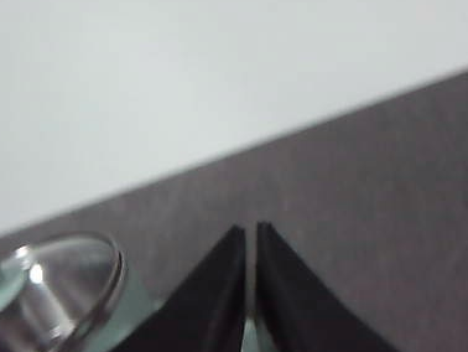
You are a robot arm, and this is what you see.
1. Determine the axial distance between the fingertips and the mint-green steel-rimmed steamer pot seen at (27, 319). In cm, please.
about 18.1 centimeters
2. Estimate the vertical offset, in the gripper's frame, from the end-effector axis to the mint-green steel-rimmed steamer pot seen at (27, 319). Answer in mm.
182 millimeters down
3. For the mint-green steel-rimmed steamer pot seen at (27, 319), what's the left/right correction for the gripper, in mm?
140 millimeters left
